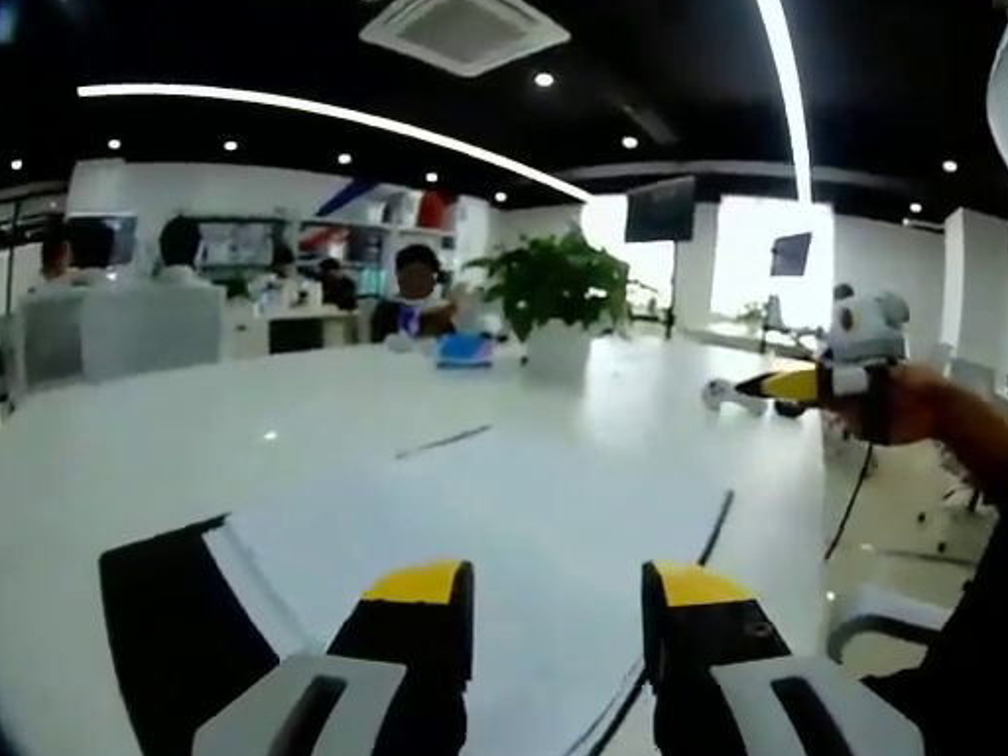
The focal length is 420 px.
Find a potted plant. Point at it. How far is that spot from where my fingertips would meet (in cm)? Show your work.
Where the fingertips would meet: at (542, 551), depth ≈ 12.4 cm
Potted plant: at (560, 288), depth ≈ 79.7 cm
Forward = object depth - fingertip depth = 79.7 - 12.4 = 67.3 cm
Right of the fingertips ≈ 2.1 cm
Down from the fingertips ≈ -24.8 cm
Distance = sqrt(forward^2 + right^2 + down^2) = sqrt(67.3^2 + 2.1^2 + (-24.8)^2) = 71.8 cm
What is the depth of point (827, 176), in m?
3.508
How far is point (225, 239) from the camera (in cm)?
339.4
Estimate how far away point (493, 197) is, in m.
6.117
